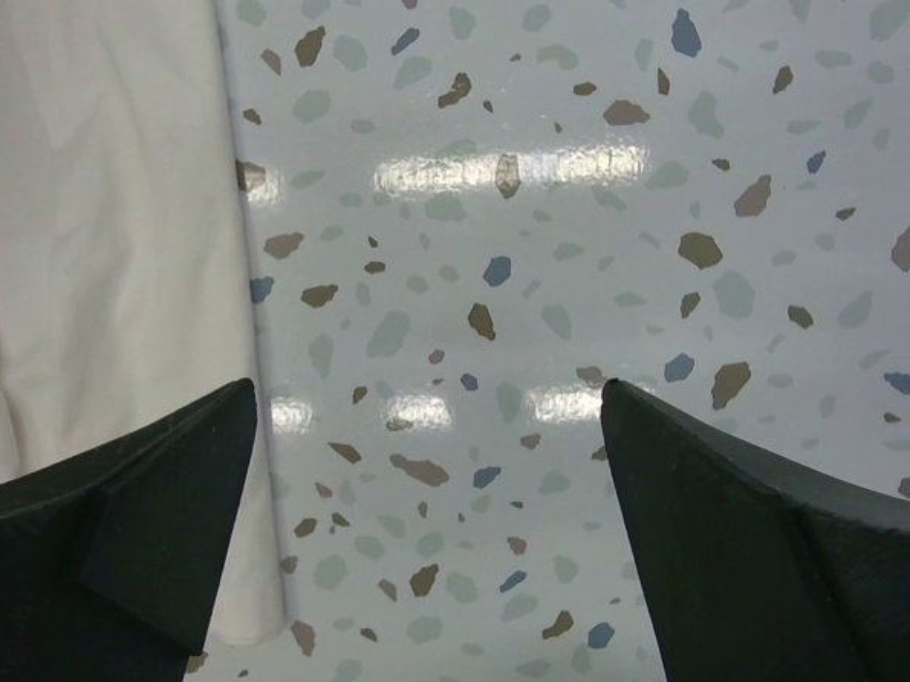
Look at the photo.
sideways alignment to the white cloth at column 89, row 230 (cm; use signs: + is right) ... -17.5
the white cloth depth along approach from the fingertips (cm) ... 15.1
